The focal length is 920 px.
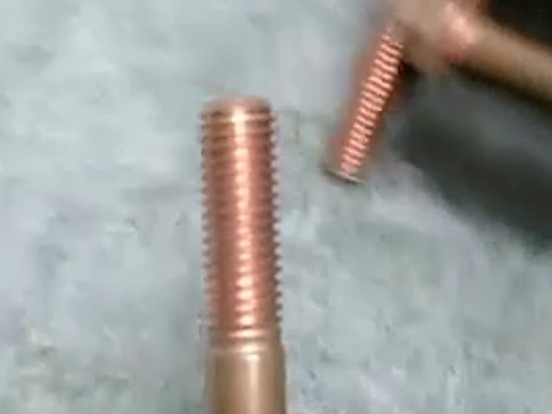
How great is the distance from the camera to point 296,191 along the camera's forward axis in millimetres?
195

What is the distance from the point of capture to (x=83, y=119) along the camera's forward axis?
9.11 inches

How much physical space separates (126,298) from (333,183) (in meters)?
0.06

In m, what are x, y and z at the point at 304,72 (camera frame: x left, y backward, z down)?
(-0.006, -0.199, -0.028)

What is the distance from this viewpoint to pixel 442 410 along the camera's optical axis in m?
0.17

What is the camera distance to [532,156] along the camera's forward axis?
6.15 inches

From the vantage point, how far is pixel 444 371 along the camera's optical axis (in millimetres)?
171

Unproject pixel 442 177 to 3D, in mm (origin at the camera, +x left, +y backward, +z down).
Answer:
(-32, -178, -6)

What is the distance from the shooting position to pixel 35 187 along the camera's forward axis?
0.24 meters

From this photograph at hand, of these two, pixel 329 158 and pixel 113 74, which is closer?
pixel 329 158

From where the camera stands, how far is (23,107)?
0.24m

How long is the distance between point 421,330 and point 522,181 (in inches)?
1.39

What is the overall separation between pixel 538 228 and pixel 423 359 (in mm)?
32

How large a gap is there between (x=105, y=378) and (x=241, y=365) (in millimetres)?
102

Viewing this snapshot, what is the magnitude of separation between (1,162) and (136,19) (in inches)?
2.12

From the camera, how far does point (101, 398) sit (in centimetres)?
21.4

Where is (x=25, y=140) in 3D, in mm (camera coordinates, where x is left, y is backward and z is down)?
(65, -242, -17)

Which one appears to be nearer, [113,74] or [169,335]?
[169,335]

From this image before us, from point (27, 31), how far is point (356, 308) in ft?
0.40

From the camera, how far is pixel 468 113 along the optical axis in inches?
6.47
